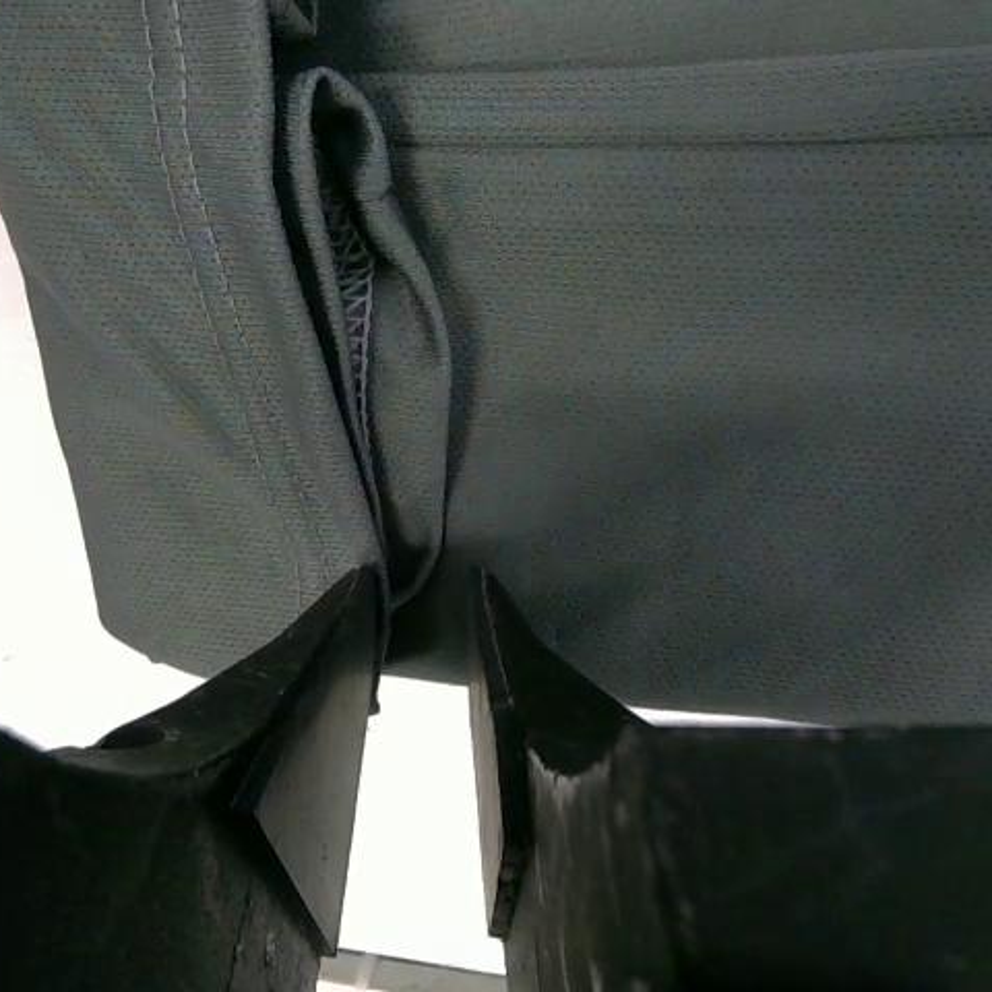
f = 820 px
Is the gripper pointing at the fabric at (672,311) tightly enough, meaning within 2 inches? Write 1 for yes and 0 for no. 0
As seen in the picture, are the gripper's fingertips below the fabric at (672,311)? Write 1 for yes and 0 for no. 1
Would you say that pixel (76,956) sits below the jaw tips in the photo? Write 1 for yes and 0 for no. 1
